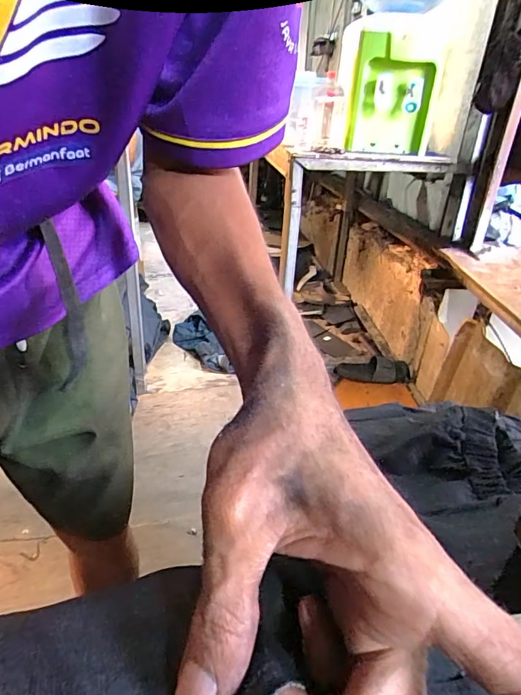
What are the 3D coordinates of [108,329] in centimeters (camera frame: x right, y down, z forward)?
(-18.4, -2.2, 54.6)

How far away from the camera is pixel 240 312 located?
0.238 m

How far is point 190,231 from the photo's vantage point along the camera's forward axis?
0.975ft

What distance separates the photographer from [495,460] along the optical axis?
56.5cm

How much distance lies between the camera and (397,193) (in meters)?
2.404

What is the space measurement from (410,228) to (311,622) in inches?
87.97

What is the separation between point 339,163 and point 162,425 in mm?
1120

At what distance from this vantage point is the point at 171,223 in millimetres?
313

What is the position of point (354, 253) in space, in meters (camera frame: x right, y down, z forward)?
(0.555, -0.555, 2.654)

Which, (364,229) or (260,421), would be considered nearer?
(260,421)

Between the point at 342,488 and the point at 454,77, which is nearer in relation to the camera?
the point at 342,488

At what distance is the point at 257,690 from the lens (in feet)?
0.451

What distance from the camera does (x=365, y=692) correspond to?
0.127 meters

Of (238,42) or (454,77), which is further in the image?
(454,77)

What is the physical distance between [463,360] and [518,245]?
24.25 inches

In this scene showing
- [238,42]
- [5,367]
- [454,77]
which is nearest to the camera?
[238,42]

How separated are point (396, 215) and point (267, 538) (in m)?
2.395

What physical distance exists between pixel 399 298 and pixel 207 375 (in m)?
0.927

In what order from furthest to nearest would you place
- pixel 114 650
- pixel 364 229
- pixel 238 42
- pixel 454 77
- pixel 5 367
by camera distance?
pixel 364 229 → pixel 454 77 → pixel 5 367 → pixel 238 42 → pixel 114 650

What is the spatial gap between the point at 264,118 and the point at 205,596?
0.285 m

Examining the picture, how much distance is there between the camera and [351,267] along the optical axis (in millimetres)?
2632

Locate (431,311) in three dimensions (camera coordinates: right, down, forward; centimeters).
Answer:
(67.0, -14.1, 176.3)

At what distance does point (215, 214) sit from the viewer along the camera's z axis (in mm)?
294
